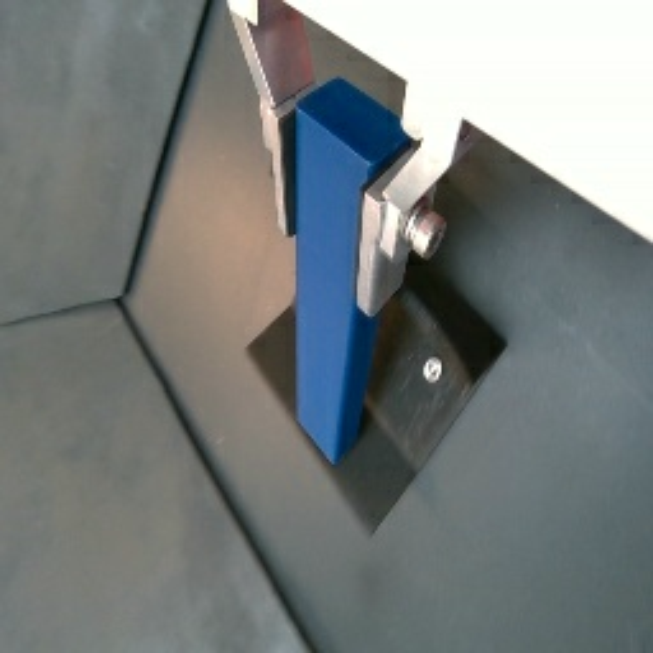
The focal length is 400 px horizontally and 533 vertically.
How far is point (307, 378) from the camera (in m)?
0.203
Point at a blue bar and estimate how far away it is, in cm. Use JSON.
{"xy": [345, 139], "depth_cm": 11.8}
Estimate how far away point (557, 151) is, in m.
0.066
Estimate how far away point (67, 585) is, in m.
0.323
